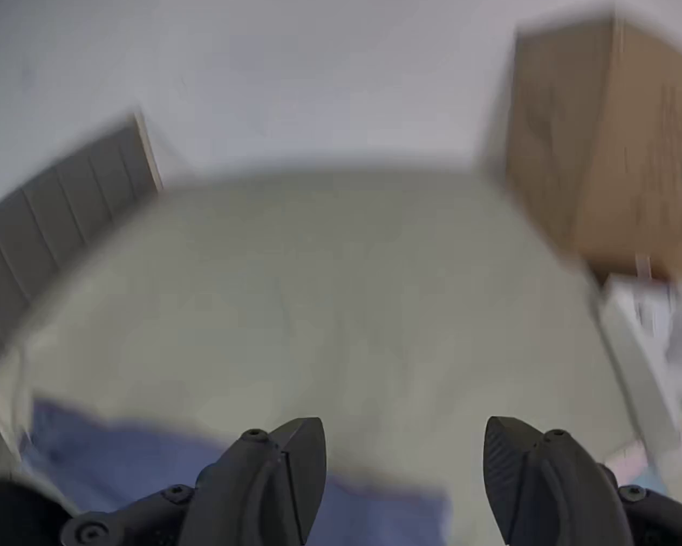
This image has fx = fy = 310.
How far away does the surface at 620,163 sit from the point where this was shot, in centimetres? Looks like 37.3 centimetres.
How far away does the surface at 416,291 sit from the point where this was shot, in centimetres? Looks like 55.2 centimetres.
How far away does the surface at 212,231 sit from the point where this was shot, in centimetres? Looks like 90.6 centimetres.
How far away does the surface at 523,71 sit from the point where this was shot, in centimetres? Looks like 70.1 centimetres.
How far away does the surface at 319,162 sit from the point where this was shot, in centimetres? Looks like 113.4 centimetres.
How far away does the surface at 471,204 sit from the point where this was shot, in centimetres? Looks like 87.1 centimetres.
